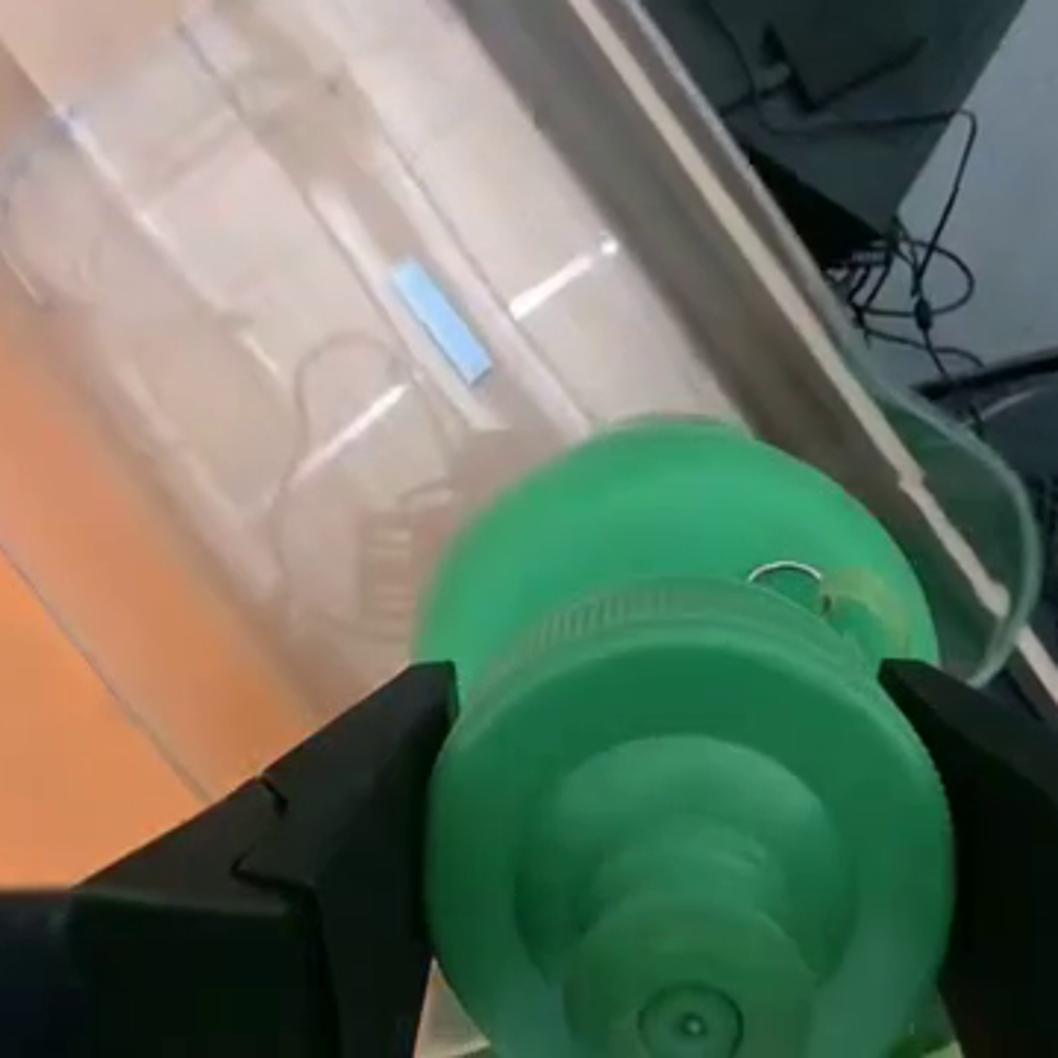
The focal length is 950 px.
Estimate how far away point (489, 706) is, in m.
0.082
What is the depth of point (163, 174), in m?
0.249
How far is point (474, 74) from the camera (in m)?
0.253
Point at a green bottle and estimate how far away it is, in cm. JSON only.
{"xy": [689, 886], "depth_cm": 7.1}
